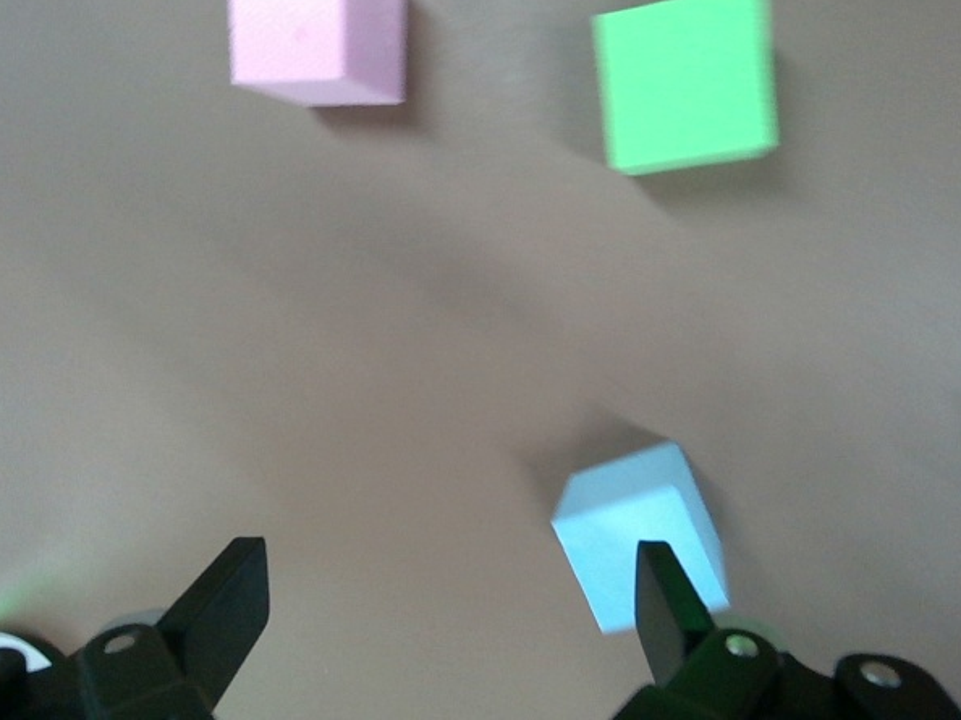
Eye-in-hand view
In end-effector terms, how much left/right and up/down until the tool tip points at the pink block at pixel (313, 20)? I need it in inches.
Left 2.8 inches; up 7.7 inches.
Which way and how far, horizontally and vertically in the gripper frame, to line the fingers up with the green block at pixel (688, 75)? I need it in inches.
Right 3.4 inches; up 6.2 inches.
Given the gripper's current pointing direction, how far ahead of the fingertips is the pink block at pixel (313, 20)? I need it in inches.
5.4 inches.
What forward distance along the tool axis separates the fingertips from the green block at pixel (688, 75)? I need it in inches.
3.6 inches.
